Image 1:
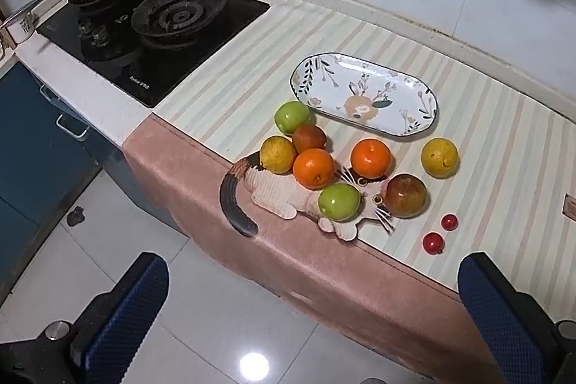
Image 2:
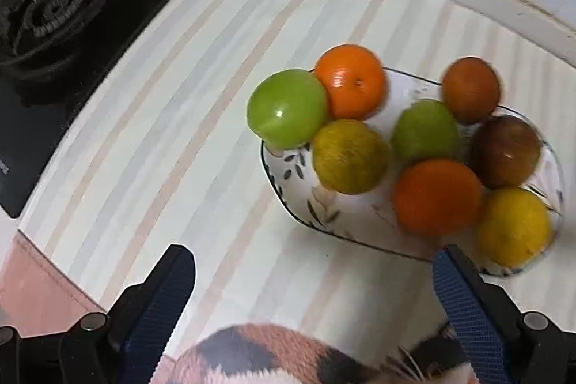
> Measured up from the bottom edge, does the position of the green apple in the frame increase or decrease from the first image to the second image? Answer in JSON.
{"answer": "increase"}
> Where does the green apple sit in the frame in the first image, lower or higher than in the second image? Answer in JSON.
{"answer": "lower"}
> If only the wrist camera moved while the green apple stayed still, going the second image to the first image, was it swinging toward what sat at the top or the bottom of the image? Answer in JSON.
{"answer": "the top"}
